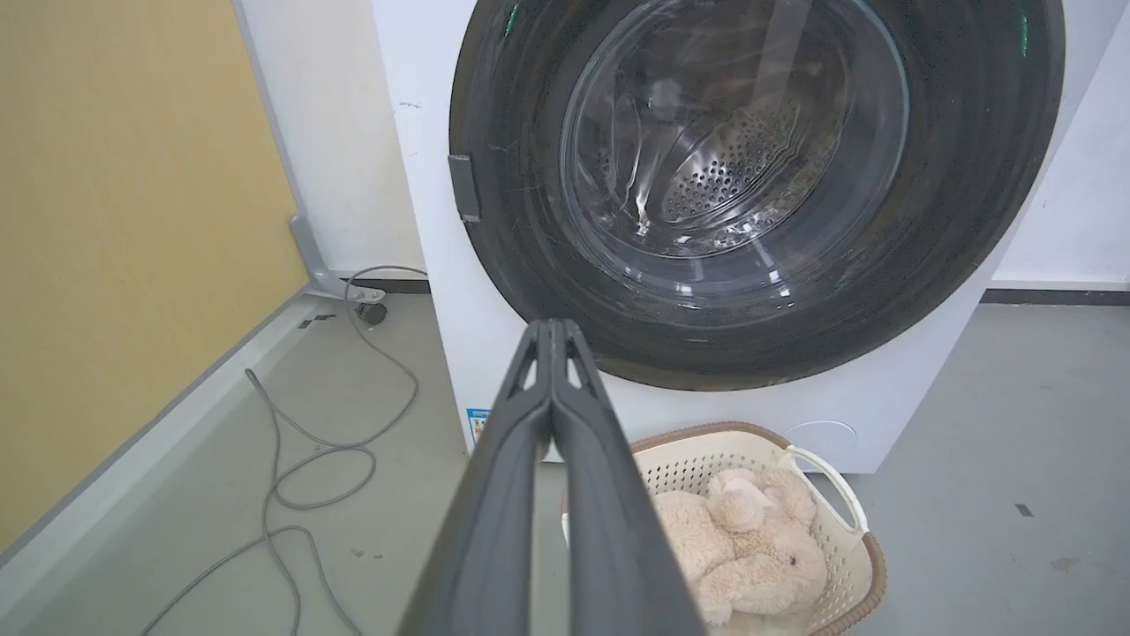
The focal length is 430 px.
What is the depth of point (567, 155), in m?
0.422
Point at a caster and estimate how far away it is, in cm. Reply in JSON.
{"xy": [371, 312], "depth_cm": 106.0}
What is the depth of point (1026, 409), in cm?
73.3
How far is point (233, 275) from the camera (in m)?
0.862
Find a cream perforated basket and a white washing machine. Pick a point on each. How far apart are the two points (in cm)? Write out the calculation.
Cream perforated basket: at (681, 456), depth ≈ 55.1 cm
White washing machine: at (724, 175), depth ≈ 44.6 cm
Offset across the image ≈ 32.8 cm
Depth offset = 55.1 - 44.6 = 10.5 cm
Straight-line distance = √(offset across the image² + depth offset²) = √(32.8² + 10.5²) = 34.4 cm
